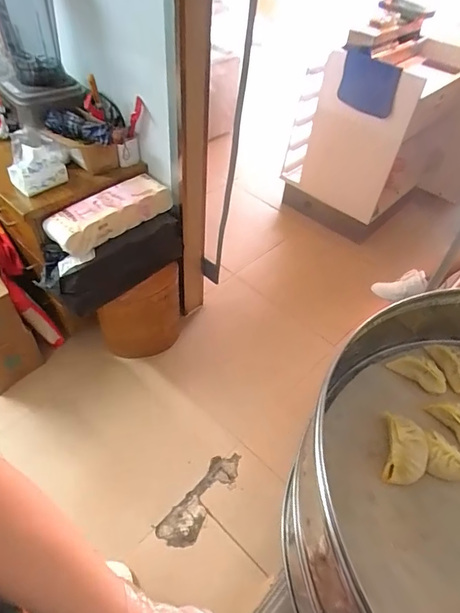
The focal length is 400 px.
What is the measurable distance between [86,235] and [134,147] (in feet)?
1.197

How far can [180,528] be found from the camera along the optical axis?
1265mm

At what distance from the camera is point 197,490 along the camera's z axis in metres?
1.353

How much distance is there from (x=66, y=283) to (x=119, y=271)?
6.62 inches

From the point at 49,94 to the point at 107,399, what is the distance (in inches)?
42.15

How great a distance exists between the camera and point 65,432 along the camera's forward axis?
149.0 cm

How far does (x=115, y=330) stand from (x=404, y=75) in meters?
1.453

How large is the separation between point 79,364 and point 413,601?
1.481m

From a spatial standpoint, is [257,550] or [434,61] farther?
[434,61]

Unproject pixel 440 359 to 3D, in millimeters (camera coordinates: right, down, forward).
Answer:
(291, 74, 553)

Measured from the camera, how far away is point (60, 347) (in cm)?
162.6

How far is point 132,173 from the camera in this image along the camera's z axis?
1376mm

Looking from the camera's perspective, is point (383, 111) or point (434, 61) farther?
point (434, 61)

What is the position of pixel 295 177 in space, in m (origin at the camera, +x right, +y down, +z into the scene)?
(0.389, -0.761, 2.358)

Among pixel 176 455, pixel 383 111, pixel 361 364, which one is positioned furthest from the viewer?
pixel 383 111

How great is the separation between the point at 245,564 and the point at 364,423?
3.106ft

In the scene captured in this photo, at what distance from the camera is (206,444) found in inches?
57.46

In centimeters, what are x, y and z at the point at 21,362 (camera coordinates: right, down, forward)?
(-80.4, 21.8, 154.6)

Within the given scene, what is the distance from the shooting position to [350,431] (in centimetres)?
48.6

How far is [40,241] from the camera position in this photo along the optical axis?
4.231 feet

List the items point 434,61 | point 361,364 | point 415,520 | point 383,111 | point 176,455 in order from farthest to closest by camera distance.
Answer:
1. point 434,61
2. point 383,111
3. point 176,455
4. point 361,364
5. point 415,520

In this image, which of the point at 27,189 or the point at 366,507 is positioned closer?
the point at 366,507

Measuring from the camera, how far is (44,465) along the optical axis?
1402 mm
